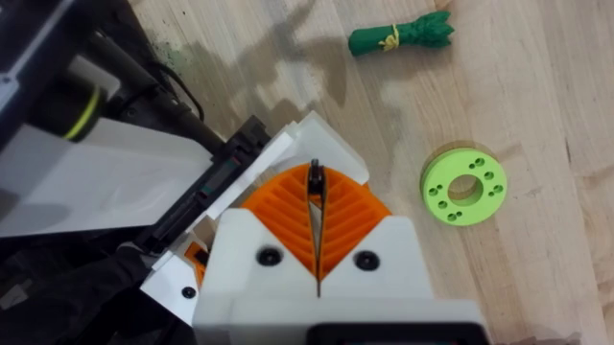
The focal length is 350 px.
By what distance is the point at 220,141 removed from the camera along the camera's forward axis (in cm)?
24.1

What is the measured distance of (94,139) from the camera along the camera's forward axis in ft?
0.46

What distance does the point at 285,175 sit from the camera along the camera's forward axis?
181mm

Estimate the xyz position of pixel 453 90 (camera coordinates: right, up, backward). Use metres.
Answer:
(0.154, 0.083, -0.379)

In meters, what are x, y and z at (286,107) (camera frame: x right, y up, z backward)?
(-0.028, 0.067, -0.395)

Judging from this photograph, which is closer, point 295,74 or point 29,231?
point 29,231

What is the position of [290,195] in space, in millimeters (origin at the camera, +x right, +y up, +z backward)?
(-10, -14, -173)

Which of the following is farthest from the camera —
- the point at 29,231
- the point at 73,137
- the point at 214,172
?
the point at 214,172

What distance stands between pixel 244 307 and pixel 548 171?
0.42m

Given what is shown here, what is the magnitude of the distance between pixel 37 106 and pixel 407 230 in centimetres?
13.5

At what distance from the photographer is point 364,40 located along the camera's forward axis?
0.35 meters

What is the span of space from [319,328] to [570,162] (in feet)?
1.38

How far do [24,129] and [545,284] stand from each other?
53.8cm

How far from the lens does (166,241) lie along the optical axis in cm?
23.7

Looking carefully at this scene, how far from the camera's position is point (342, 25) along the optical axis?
1.198 ft

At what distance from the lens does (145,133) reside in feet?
0.57

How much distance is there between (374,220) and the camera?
0.522 feet

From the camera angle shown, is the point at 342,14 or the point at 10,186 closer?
the point at 10,186

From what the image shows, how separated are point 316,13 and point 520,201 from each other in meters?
0.32

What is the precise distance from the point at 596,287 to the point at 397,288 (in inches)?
18.79

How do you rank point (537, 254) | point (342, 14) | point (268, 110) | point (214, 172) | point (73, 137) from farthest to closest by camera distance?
point (537, 254), point (268, 110), point (342, 14), point (214, 172), point (73, 137)

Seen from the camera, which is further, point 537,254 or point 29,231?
point 537,254

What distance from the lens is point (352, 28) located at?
36.6 centimetres
